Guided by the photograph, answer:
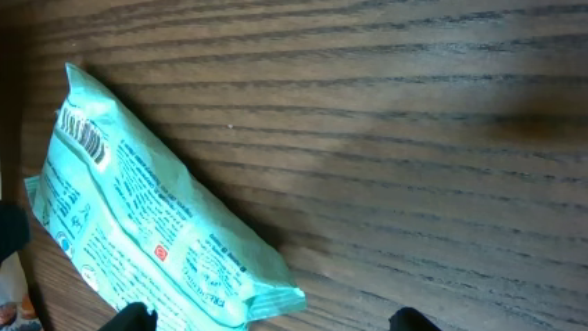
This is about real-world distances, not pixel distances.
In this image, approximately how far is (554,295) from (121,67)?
0.17 m

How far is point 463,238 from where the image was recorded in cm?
13.5

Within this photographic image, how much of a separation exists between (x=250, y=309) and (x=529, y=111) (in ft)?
0.34

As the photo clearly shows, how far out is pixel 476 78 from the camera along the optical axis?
0.397 ft

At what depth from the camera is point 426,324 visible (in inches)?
3.23

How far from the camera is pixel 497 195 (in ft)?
0.42

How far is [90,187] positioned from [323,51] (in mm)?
103

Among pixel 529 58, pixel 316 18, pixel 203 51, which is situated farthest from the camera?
pixel 203 51

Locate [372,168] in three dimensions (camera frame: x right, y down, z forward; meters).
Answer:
(0.024, 0.001, 0.141)

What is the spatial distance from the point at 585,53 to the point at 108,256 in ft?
0.55

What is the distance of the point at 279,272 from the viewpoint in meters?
0.15

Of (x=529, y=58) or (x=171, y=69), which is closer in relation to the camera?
(x=529, y=58)

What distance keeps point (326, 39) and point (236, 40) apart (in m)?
0.03

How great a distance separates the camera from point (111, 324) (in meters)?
0.08

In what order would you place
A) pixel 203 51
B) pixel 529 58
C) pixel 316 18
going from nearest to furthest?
pixel 529 58
pixel 316 18
pixel 203 51

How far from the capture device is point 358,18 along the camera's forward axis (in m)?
0.13

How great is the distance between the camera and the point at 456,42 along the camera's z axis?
120 millimetres

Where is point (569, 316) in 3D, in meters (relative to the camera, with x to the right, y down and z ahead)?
(0.078, 0.043, 0.128)

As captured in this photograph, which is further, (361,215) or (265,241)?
(265,241)

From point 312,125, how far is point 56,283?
18.3cm

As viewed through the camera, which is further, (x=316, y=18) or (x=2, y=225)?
(x=2, y=225)

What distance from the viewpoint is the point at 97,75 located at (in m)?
0.18

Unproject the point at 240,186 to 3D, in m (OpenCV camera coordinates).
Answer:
(-0.020, 0.008, 0.166)
